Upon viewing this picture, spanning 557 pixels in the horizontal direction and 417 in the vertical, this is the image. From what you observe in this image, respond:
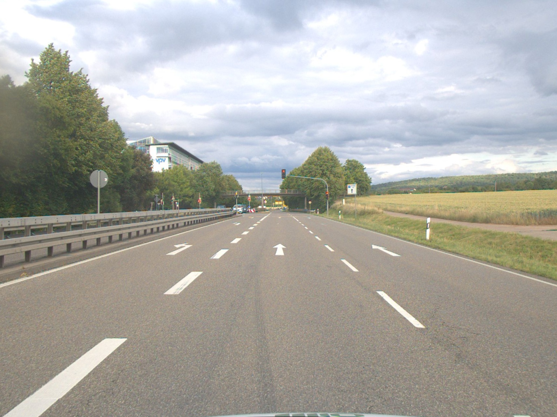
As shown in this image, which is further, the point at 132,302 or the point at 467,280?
the point at 467,280

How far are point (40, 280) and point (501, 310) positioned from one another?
28.0ft

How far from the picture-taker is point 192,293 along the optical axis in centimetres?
957

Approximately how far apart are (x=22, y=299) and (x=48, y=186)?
3812 centimetres

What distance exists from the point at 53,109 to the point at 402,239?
97.4 feet

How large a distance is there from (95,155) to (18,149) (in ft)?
30.4

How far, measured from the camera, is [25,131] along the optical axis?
3914cm

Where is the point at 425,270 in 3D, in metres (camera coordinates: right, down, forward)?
(3.45, 1.39, 13.16)

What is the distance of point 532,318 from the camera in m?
7.62

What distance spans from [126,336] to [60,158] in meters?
38.5

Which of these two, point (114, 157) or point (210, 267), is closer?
point (210, 267)

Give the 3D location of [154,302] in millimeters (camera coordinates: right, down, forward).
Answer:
(-1901, 1371, 8677)

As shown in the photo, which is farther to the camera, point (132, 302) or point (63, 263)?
point (63, 263)

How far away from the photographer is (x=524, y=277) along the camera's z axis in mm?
11977

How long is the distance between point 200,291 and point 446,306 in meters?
4.13

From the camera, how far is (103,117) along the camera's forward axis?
50009 millimetres

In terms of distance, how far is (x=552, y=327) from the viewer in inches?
279

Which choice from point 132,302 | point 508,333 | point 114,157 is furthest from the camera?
point 114,157

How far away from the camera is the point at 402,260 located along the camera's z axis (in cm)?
1554

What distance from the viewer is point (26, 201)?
41.4 m

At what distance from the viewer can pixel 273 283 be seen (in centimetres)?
1073

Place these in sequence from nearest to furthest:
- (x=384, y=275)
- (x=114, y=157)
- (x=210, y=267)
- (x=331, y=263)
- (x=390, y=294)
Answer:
(x=390, y=294) < (x=384, y=275) < (x=210, y=267) < (x=331, y=263) < (x=114, y=157)

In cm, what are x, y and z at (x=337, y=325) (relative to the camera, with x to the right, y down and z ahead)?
(75, 141, 711)
